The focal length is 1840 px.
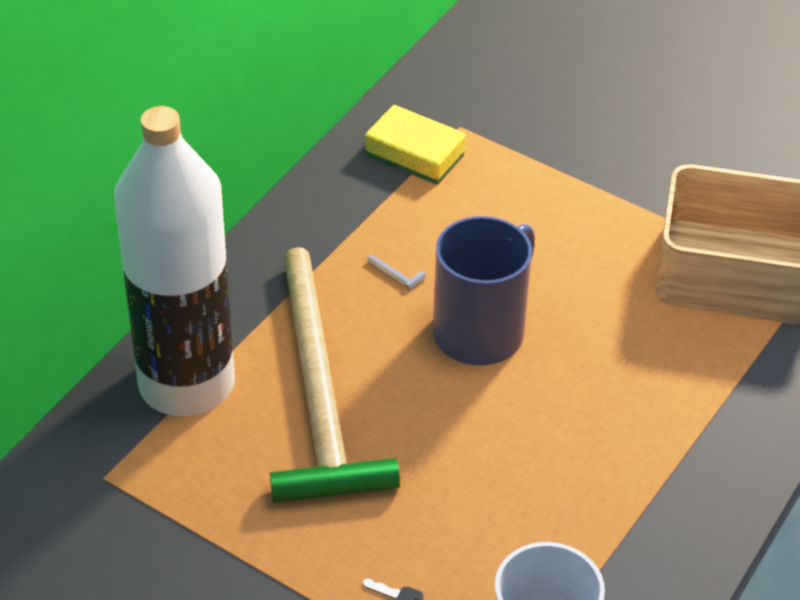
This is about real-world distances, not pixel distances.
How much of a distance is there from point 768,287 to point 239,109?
0.724 meters

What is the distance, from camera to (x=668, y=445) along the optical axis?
64.48 inches

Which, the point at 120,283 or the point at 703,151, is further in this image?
the point at 120,283

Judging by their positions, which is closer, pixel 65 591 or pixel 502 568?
pixel 502 568

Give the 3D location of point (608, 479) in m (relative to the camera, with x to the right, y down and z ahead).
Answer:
(0.183, 0.157, 1.610)

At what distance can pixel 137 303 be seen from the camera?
5.136ft

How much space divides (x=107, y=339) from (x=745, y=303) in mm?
755

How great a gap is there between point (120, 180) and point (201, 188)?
0.070 m

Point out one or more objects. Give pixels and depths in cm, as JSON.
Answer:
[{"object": "hex key", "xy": [396, 274], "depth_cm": 177.2}, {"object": "mug", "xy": [482, 306], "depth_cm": 164.5}]

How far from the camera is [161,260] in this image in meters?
1.512

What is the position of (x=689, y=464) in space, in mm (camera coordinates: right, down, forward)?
(256, 145, 1625)

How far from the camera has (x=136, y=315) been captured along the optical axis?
1.580 m

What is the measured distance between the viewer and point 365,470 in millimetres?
1579

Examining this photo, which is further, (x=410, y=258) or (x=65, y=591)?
(x=410, y=258)

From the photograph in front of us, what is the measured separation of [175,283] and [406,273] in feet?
1.043

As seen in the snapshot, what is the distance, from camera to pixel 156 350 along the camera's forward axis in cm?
159.5

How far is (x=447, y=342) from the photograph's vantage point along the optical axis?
1697 mm

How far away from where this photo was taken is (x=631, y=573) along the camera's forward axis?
154.2 cm
